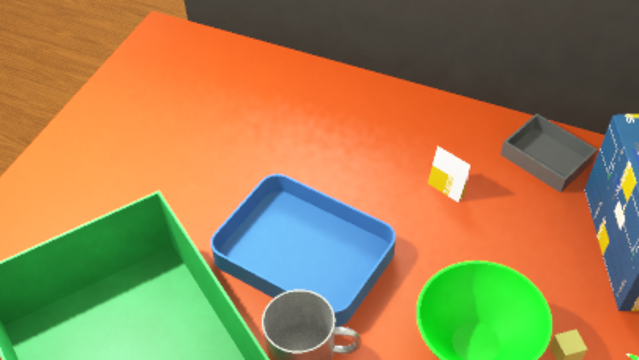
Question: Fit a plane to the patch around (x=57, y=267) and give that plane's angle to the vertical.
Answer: 0 deg

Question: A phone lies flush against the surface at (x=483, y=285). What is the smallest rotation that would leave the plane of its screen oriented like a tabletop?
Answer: 55 deg

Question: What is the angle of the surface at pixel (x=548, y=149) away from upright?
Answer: 90 deg

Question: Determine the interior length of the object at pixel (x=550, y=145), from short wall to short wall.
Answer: 103 mm

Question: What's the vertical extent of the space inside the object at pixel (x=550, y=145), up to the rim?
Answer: 25 mm

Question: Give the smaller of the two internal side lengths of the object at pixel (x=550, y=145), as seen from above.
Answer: 77 mm

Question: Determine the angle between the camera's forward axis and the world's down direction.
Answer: 41 deg

